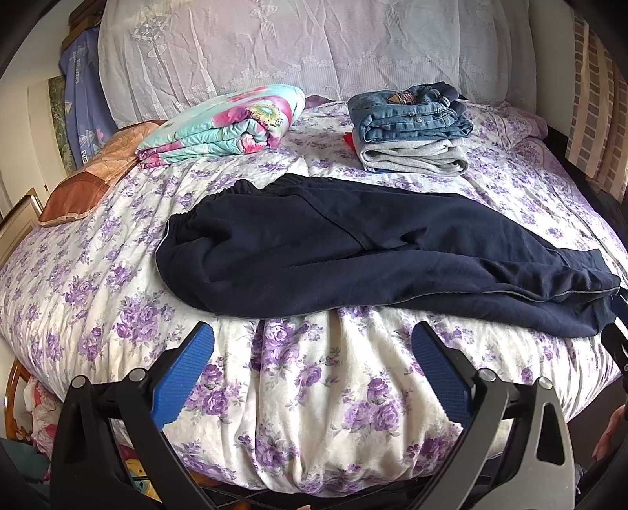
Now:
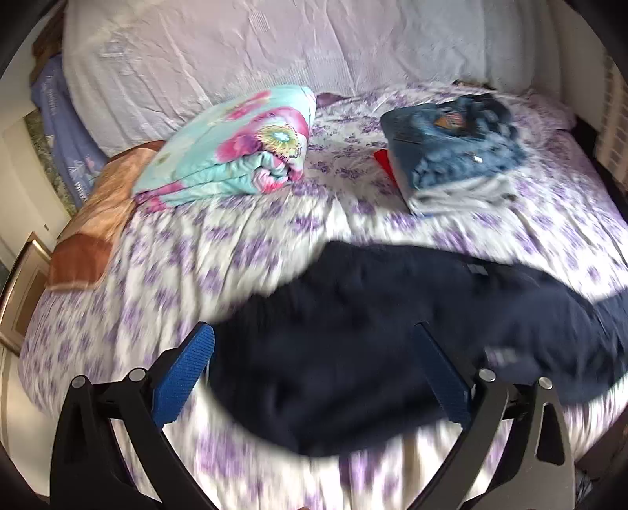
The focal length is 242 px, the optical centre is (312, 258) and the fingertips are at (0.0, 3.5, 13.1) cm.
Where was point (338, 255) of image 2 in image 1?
[290, 178]
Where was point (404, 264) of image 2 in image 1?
[345, 185]
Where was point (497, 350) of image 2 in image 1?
[436, 248]
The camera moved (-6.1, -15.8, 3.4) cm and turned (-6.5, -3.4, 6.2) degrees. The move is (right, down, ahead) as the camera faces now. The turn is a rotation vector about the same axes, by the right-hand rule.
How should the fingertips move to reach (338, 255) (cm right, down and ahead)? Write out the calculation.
In image 1: (290, 178)
Lens distortion: small
Corrected for the turn = (290, 178) rotated by (6.5, 3.4, -6.2) degrees = (293, 149)
Shift in y = 149 - 255 = -106 px
Pixels from centre = 149 - 258 = -109 px
Depth = (focal length * move down - pixels from centre * move ahead) / shift = (242 * (-15.8) - (-109) * 3.4) / (-106) = (-3823.6 - (-370.6)) / (-106) = -3453 / (-106) = 32.6 cm
Right of the camera = (x - centre x) * depth / focal length = (338 - 312) * 32.6 / 242 = 3.5 cm
Down from the camera = (y - centre y) * depth / focal length = (255 - 258) * 32.6 / 242 = -0.4 cm
Offset = (right, down, depth) - fingertips = (3.5, -0.4, 32.6) - (0.0, 3.5, 13.1) = (3.5, -3.9, 19.5) cm
Would closing now pinch that exact spot? no
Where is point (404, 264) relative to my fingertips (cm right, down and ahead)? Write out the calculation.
In image 1: (345, 185)
Lens distortion: small
Corrected for the turn = (345, 185) rotated by (6.5, 3.4, -6.2) degrees = (351, 149)
Shift in y = 149 - 264 = -115 px
Pixels from centre = 149 - 258 = -109 px
Depth = (focal length * move down - pixels from centre * move ahead) / shift = (242 * (-15.8) - (-109) * 3.4) / (-115) = (-3823.6 - (-370.6)) / (-115) = -3453 / (-115) = 30.0 cm
Right of the camera ≈ 12.1 cm
Down from the camera ≈ 0.8 cm
Offset = (right, down, depth) - fingertips = (12.1, 0.8, 30.0) - (0.0, 3.5, 13.1) = (12.1, -2.7, 16.9) cm
Would closing now pinch that exact spot? no
